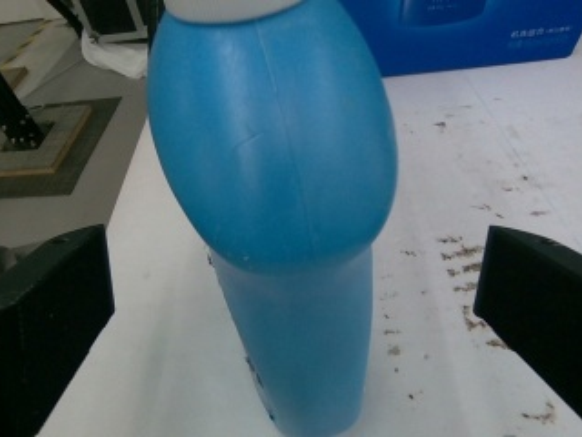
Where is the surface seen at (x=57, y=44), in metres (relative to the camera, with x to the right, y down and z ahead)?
(-1.331, -0.991, 2.126)

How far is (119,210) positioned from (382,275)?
0.196 m

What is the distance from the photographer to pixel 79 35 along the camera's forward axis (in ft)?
6.774

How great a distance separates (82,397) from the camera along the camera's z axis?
19.9 centimetres

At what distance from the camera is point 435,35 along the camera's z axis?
349mm

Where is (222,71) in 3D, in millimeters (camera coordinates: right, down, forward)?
(-13, -27, 71)

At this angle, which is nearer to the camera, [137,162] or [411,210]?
[411,210]

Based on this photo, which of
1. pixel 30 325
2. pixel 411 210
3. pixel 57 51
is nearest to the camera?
pixel 30 325

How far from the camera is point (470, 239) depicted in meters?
0.248

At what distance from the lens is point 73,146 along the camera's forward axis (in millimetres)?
1453

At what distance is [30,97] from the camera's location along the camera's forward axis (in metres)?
1.742

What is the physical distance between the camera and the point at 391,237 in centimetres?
25.3

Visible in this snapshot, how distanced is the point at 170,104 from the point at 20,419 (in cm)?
6.0

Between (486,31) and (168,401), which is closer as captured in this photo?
(168,401)

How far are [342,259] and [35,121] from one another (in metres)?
1.853

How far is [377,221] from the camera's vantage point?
81 mm
